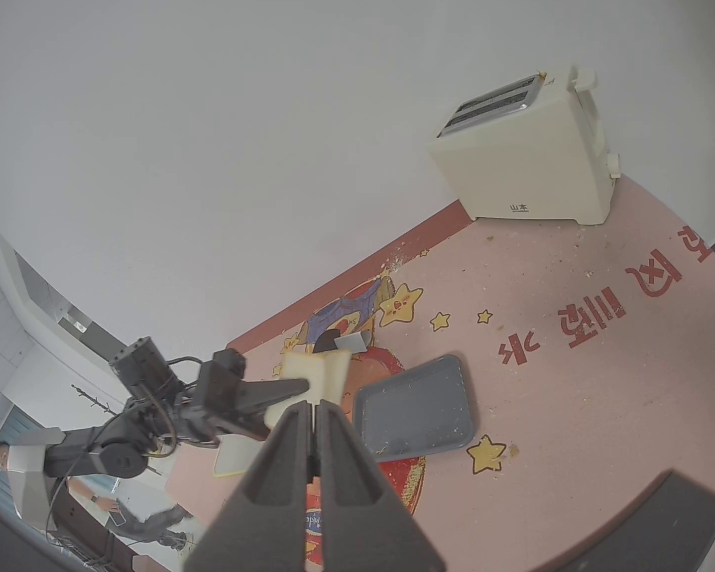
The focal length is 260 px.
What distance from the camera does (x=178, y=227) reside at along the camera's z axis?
58.3 cm

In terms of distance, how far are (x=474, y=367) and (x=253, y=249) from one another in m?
0.56

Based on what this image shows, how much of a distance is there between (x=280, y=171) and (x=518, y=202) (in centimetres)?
42.8

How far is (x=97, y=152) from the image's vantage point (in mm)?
415

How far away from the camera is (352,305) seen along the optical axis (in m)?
0.54

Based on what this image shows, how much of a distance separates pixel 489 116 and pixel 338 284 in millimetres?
473

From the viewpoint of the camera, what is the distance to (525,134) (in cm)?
23.8

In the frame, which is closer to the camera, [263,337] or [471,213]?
[471,213]

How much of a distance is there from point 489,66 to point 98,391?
4.69m

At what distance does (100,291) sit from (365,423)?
4.408 feet

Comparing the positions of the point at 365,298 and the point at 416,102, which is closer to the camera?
the point at 416,102

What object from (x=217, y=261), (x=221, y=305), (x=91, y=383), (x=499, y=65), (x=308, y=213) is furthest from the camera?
(x=91, y=383)

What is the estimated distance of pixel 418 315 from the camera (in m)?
0.40

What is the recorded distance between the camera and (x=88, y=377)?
7.183ft

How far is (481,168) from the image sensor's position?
32.2 centimetres

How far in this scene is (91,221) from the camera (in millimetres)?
575

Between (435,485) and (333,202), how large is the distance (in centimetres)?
49.9

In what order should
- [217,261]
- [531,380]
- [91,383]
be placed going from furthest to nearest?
[91,383]
[217,261]
[531,380]

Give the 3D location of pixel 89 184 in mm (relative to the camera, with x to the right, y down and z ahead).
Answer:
(-798, -305, 482)

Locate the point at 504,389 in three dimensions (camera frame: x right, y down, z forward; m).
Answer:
(0.156, 0.108, 0.246)

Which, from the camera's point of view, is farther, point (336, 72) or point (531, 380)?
point (336, 72)

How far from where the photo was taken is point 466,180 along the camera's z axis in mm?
365

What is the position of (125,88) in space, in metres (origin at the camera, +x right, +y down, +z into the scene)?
(-0.489, -0.436, 0.320)
